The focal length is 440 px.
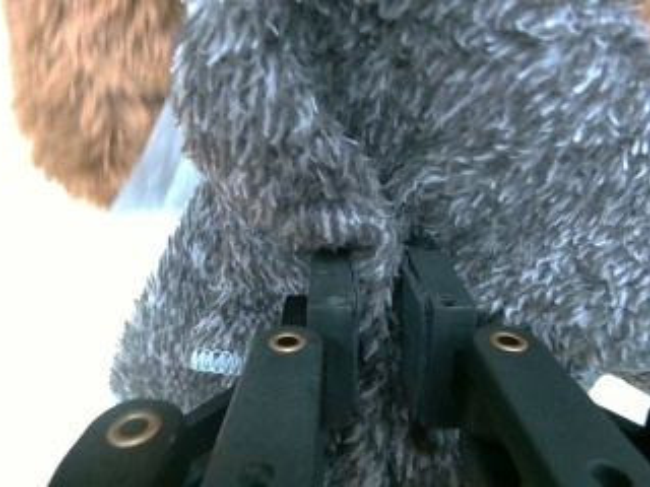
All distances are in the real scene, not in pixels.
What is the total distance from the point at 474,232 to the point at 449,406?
0.039 metres

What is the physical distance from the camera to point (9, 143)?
161 mm

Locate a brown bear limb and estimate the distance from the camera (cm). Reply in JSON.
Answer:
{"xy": [88, 92], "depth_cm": 11.6}

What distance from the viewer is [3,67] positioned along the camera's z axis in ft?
0.552

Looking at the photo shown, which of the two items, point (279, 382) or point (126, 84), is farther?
point (126, 84)

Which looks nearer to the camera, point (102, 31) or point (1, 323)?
point (102, 31)

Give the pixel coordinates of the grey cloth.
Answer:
[514,153]

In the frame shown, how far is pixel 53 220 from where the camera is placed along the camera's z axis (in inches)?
6.09

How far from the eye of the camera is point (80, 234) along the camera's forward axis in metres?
0.154

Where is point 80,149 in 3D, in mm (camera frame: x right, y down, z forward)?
(-67, -26, 122)

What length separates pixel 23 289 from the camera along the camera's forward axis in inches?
5.81

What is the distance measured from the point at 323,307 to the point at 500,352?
28 millimetres

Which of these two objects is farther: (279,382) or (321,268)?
(321,268)

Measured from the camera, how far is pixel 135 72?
0.381ft

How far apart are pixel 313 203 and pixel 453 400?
0.147 feet

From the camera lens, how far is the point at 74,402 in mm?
141

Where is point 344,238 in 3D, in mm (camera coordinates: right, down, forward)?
(4, -1, 89)

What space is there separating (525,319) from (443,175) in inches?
1.44

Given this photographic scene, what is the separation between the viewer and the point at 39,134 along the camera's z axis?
120 millimetres
